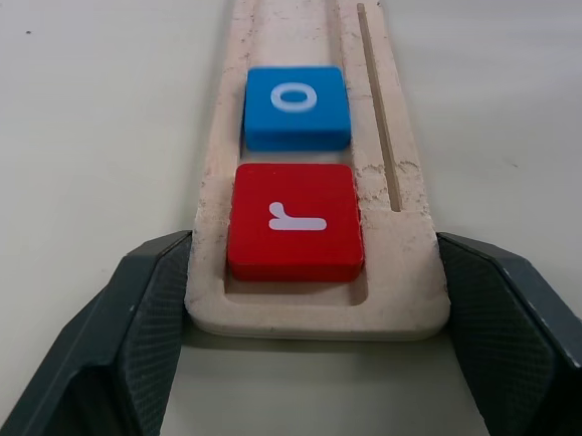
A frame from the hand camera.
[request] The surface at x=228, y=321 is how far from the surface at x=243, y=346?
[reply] 11 millimeters
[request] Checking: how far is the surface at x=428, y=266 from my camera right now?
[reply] 95 millimeters
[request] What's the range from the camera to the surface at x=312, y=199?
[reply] 101 millimeters
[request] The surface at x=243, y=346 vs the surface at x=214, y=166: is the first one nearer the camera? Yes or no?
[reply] Yes
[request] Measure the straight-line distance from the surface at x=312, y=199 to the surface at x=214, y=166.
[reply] 32 millimeters
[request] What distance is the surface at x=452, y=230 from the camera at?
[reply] 115 millimeters
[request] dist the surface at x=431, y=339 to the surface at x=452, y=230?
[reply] 35 millimeters
